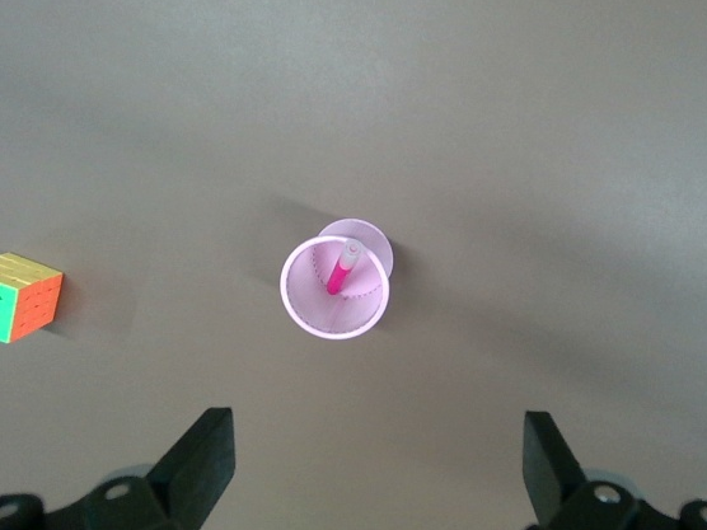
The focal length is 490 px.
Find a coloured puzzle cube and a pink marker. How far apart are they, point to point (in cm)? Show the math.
Coloured puzzle cube: pixel (29, 284), depth ≈ 47.0 cm
Pink marker: pixel (351, 252), depth ≈ 38.5 cm
Difference across the image ≈ 32.2 cm
Depth difference = 47.0 − 38.5 = 8.5 cm
Distance = √(difference across the image² + depth difference²) = √(32.2² + 8.5²) = 33.3 cm
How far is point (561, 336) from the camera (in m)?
0.512
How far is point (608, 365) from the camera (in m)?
0.519
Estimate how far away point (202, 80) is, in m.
0.460
